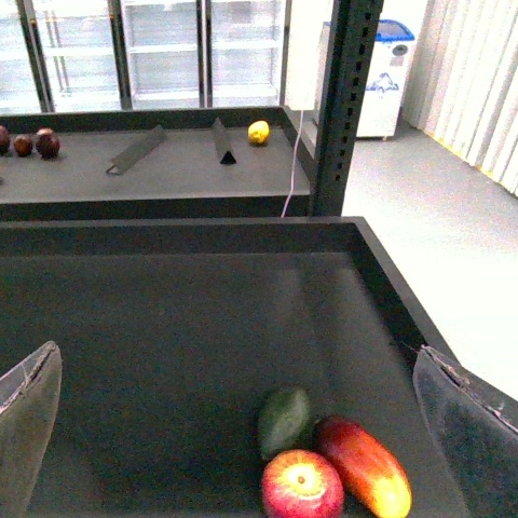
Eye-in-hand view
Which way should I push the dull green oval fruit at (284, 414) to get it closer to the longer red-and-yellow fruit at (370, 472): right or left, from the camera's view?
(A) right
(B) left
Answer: (A)
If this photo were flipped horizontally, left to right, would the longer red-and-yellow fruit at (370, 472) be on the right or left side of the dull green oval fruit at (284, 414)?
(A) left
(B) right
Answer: (A)
